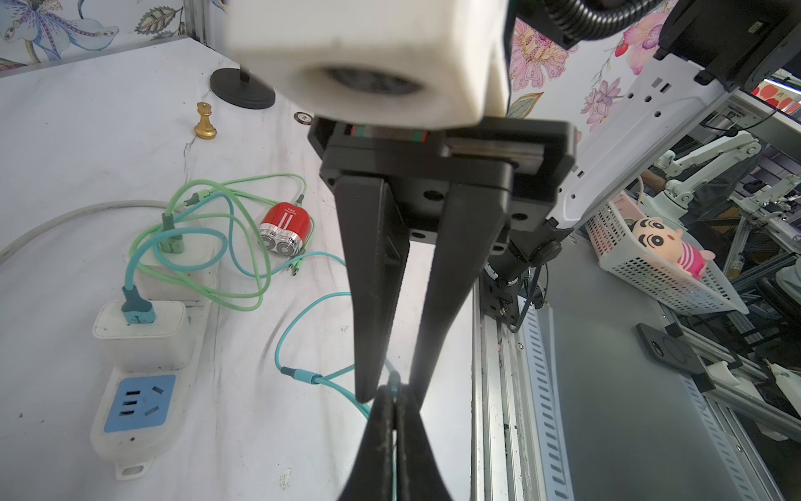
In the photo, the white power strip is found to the left of the gripper.
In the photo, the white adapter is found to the left of the gripper.
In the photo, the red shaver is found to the left of the gripper.
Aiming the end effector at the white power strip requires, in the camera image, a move down.
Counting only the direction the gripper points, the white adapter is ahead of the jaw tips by 8.0 cm.
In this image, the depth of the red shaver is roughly 34.5 cm.
